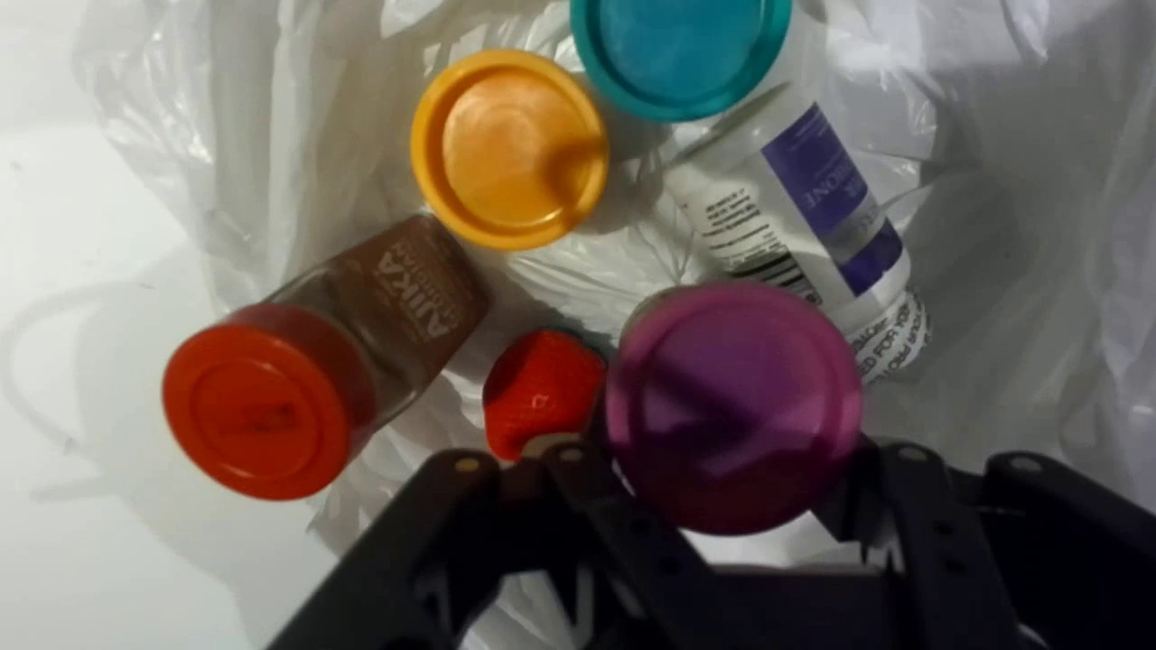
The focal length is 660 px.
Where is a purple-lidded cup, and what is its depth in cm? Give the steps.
Pixel: (731, 407)
Endpoints: (606, 418), (861, 398)
Apparent span = sqrt((861 - 606)^2 + (418 - 398)^2) = 256 px
Real span ≈ 5.1 cm
Distance from the camera = focal length * real span / apparent span = 660 * 5.1 / 256 = 13.1 cm
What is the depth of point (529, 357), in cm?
21.4
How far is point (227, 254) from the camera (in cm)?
18.8
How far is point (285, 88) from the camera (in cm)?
17.1
